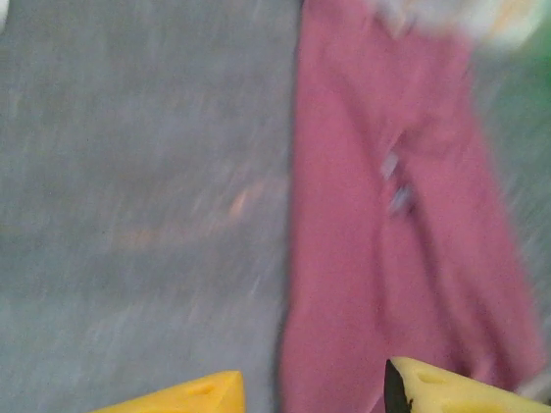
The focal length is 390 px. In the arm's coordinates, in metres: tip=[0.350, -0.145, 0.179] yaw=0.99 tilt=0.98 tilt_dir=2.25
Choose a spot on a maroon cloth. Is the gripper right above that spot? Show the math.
Maroon cloth: pixel (408, 272)
Where the gripper would land: (207, 407)
Error right in the image ~ 0.152 m
Error up in the image ~ 0.105 m
Image right, in the arm's axes = (cos(yaw), sin(yaw)) = (cos(0.99), sin(0.99)) = (0.549, 0.836)
Image up, in the arm's axes = (-sin(yaw), cos(yaw)) = (-0.836, 0.549)
Move = error right * image right + error up * image up = 0.152 * (0.549, 0.836) + 0.105 * (-0.836, 0.549) = (-0.004, 0.185) m
New position = tip + move = (0.350, -0.145) + (-0.004, 0.185) = (0.346, 0.040) m
Distance to move = sqrt((-0.004)**2 + 0.185**2) = 0.185 m
Lined up (within 0.02 m)? 0.185 >= 0.02, so no
